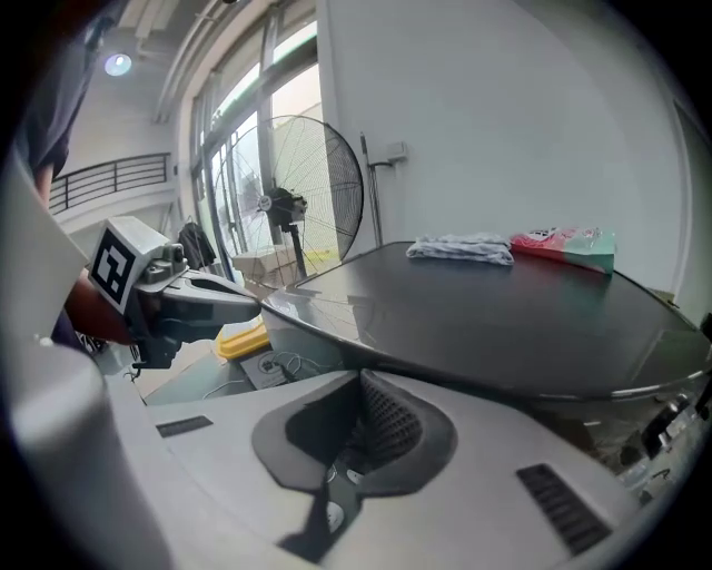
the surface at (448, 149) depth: 22.3 in.
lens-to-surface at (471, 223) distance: 25.4 in.
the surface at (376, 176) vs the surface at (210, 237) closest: The surface at (376, 176).
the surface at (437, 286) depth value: 6.6 in.
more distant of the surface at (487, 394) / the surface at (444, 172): The surface at (444, 172).
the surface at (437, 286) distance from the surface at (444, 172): 28.9 in.
